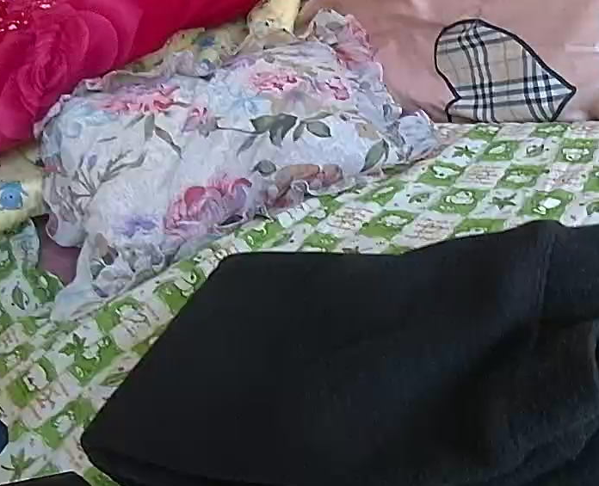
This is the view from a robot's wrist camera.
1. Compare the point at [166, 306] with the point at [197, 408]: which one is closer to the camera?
The point at [197, 408].
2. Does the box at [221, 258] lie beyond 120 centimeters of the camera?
I can't tell, because I don't see any box.
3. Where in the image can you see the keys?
The camera can't see the keys from here.
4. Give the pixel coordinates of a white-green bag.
I don't see any white-green bag in this image.
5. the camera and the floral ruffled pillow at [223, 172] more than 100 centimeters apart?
No.
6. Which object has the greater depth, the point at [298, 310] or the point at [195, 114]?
The point at [195, 114].
